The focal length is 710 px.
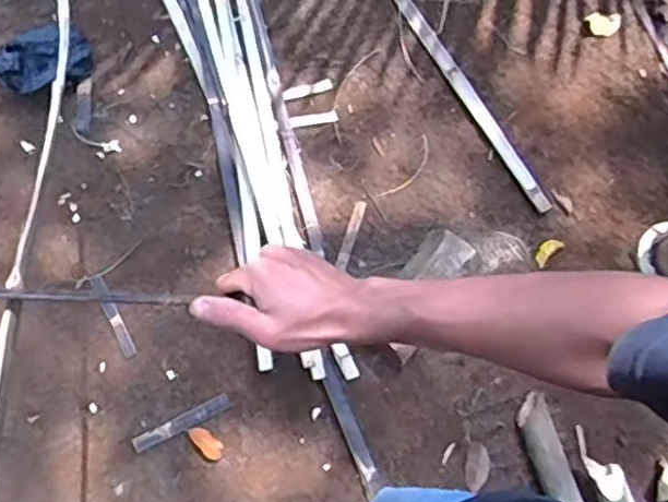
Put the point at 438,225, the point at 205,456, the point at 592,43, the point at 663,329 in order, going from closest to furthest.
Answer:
the point at 663,329 < the point at 205,456 < the point at 438,225 < the point at 592,43

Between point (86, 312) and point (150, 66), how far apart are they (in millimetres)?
646

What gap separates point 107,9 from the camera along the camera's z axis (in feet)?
5.887

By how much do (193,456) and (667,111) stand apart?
138.4cm

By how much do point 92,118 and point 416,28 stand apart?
32.98 inches

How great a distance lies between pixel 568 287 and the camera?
482mm

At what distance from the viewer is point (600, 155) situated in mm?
1747

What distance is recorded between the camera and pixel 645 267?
1.655 meters

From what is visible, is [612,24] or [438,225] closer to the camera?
[438,225]

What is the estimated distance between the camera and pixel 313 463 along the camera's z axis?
145.6 cm

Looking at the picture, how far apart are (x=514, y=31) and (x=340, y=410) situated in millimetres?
1070

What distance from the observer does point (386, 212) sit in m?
1.688

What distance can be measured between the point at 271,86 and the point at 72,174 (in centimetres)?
51.8

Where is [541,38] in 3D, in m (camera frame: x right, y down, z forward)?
(0.518, -0.531, 1.875)

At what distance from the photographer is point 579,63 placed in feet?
6.031

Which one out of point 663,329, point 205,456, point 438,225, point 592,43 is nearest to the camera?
point 663,329

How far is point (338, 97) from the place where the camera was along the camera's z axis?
1769mm

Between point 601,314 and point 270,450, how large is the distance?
1.100m

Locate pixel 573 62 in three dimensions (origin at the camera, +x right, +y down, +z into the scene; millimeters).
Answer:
(585, -461, 1840)

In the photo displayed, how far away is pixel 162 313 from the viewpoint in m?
1.534

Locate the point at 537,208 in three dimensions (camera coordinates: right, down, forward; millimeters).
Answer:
(461, -94, 1679)

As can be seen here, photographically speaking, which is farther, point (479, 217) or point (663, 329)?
point (479, 217)

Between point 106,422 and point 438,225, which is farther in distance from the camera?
point 438,225
